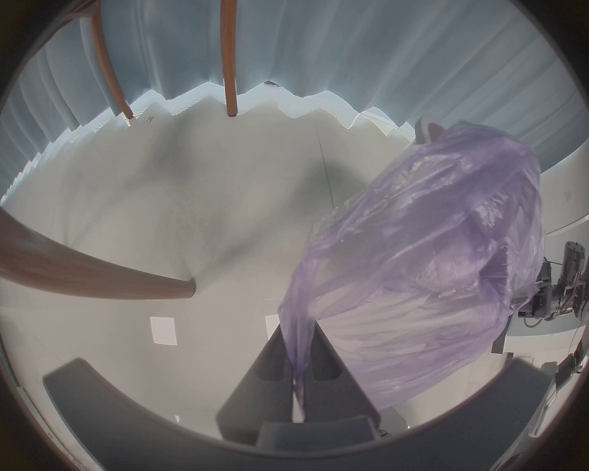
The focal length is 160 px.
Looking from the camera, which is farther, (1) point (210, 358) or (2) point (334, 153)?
(2) point (334, 153)

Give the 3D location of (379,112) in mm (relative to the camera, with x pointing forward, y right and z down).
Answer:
(474, 332, -479)

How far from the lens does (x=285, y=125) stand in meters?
0.362

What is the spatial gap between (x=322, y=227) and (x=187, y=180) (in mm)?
292

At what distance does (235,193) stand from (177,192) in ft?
0.388

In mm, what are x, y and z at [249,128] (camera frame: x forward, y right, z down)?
(335, -110, -262)

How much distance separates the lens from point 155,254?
0.226 meters

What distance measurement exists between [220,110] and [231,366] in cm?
57.7

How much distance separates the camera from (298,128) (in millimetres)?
368

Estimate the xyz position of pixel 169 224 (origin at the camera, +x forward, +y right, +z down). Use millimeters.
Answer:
(245, -230, -21)

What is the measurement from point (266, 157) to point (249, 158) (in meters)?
0.036

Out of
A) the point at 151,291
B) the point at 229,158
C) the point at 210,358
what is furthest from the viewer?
the point at 229,158

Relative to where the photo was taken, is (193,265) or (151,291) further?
(193,265)

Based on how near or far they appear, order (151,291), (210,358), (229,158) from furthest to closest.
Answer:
(229,158), (210,358), (151,291)

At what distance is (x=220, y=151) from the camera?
303 mm

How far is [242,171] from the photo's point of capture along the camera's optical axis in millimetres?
303

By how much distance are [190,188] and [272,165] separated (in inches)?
6.89

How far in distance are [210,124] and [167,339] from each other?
46.9cm

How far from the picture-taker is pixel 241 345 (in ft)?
0.725

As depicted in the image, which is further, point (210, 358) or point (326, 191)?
point (326, 191)

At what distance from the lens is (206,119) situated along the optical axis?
1.038ft

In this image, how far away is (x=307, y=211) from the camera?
315 mm

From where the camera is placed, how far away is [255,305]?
9.71 inches
